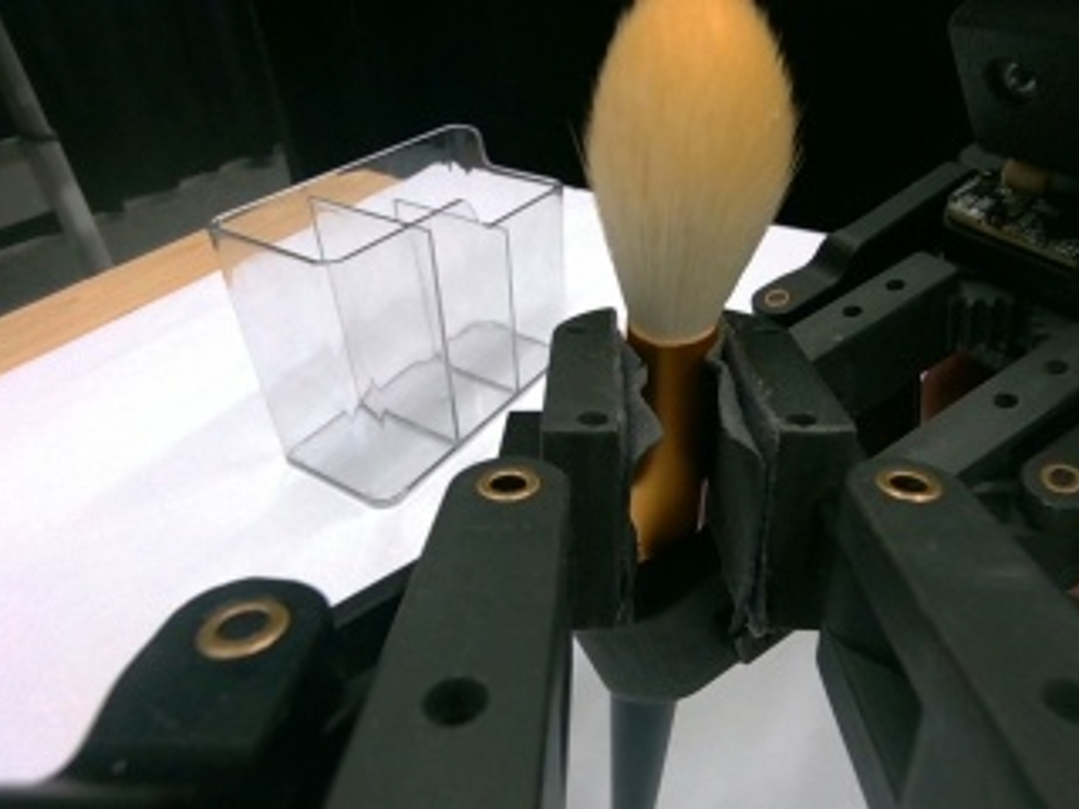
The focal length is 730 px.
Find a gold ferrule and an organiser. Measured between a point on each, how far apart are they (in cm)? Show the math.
Gold ferrule: at (665, 497), depth ≈ 10.0 cm
Organiser: at (392, 264), depth ≈ 23.4 cm
Offset in the image plane ≈ 9.7 cm
Depth offset = 23.4 − 10.0 = 13.4 cm
Total distance = √(offset in the image plane² + depth offset²) = √(9.7² + 13.4²) = 16.5 cm
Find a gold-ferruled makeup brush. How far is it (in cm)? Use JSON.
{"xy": [689, 150], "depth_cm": 8.6}
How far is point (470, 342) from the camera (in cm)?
28.6
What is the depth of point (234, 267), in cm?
23.7
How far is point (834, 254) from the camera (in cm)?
15.5
